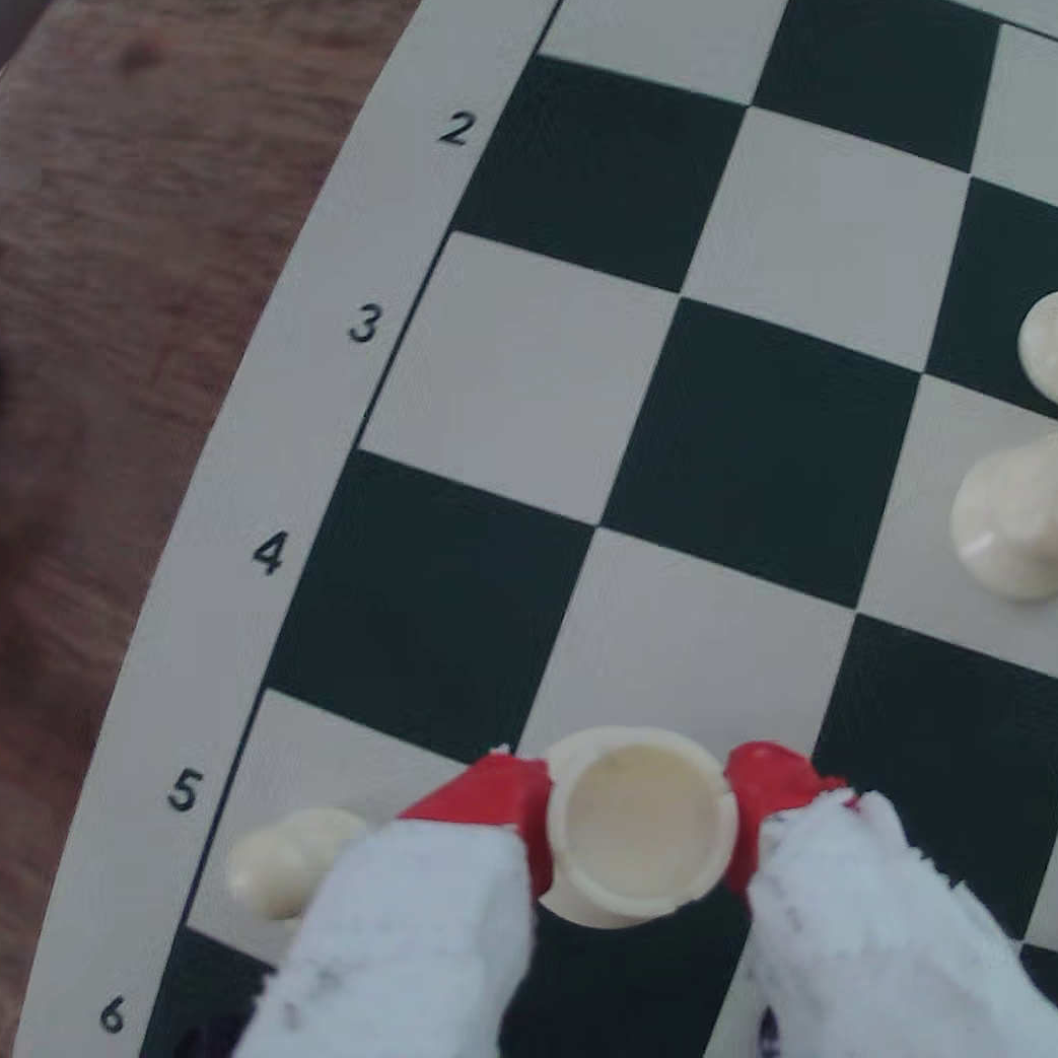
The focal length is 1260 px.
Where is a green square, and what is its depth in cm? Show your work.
Position in the image: (760, 459)
Opposite edges: (641, 409), (886, 490)
Size in pixels = sqrt((886 - 641)**2 + (490 - 409)**2) = 258 px
Actual size ~ 3.7 cm
Distance = focal length * actual size / size in pixels = 1260 * 3.7 / 258 = 18.1 cm
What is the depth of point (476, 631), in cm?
17.2
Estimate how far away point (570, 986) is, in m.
0.158
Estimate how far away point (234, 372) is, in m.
0.186
